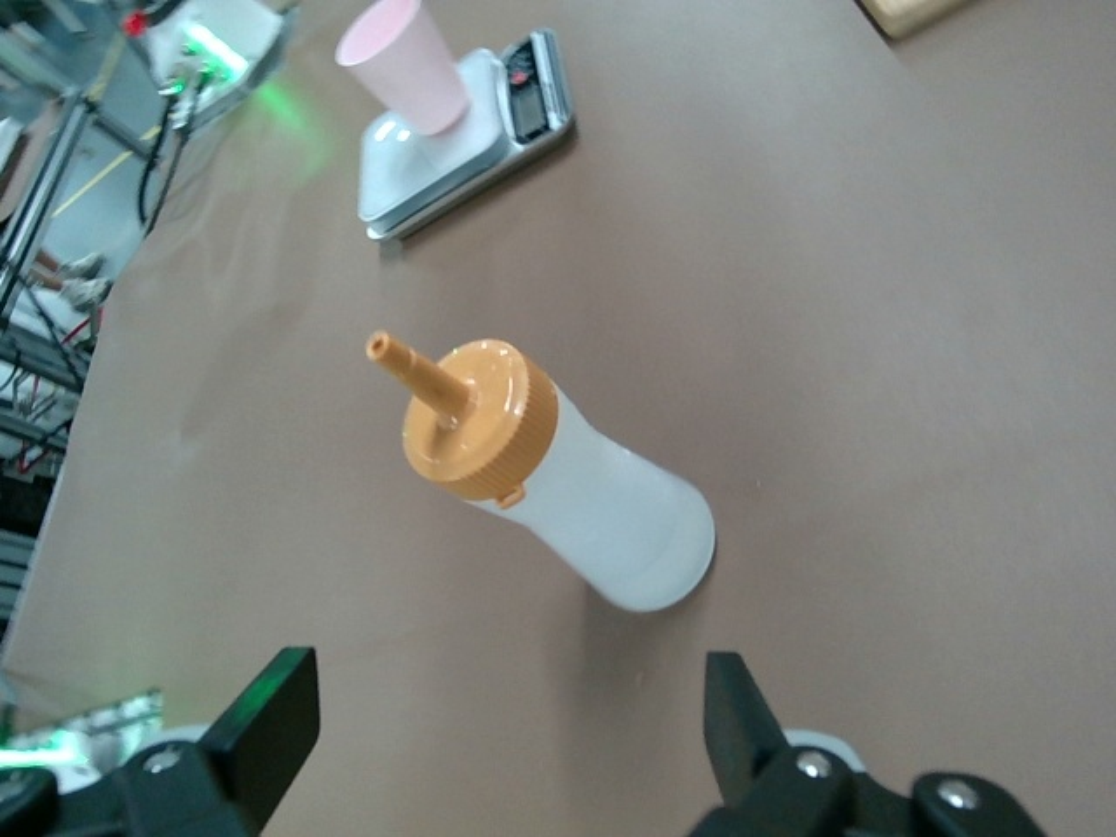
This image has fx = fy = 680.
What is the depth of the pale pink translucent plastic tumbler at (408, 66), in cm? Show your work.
Physical size ≈ 6.5 cm
Endpoints: (380, 98), (438, 33)
Apparent size = √((438 - 380)² + (98 - 33)²) = 87 px
Depth = focal length × physical size / apparent size = 680 × 6.5 / 87 = 50.8 cm
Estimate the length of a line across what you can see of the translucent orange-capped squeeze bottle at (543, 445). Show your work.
Physical size ≈ 4.6 cm
Endpoints: (497, 515), (571, 405)
Apparent size = √((571 - 497)² + (515 - 405)²) = 133 px
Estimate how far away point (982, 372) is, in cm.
29.9
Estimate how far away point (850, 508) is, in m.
0.303
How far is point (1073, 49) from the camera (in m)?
0.344
